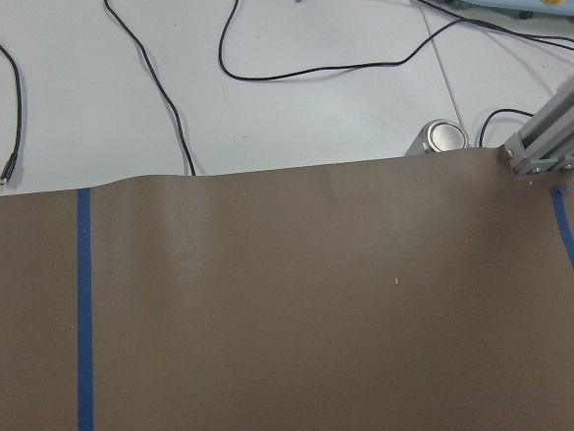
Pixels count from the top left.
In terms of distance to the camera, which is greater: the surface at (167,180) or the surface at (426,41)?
The surface at (426,41).
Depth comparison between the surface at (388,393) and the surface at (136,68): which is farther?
The surface at (136,68).
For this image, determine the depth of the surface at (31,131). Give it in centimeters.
~50.0 cm.
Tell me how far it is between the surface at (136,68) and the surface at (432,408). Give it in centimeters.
~47.7 cm.
